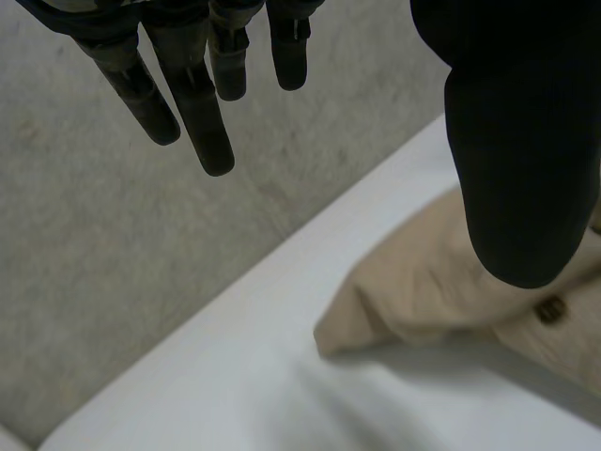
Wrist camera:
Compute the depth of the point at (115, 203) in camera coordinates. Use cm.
Approximately 63.8 cm
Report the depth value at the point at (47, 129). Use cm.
Approximately 58.4 cm
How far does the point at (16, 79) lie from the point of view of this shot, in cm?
Approximately 56.0 cm
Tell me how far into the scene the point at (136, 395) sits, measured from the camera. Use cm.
Approximately 59.3 cm
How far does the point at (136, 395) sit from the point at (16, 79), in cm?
Approximately 52.8 cm
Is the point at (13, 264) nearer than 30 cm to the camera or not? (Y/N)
N
